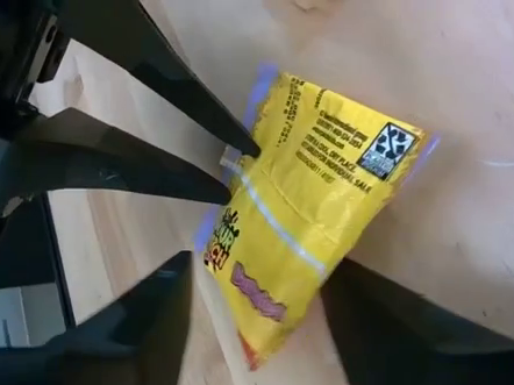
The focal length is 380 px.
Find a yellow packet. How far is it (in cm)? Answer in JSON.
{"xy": [313, 190], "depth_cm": 10.4}
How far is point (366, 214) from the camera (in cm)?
9.2
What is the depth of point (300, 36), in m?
0.121
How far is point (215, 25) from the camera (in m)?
0.150
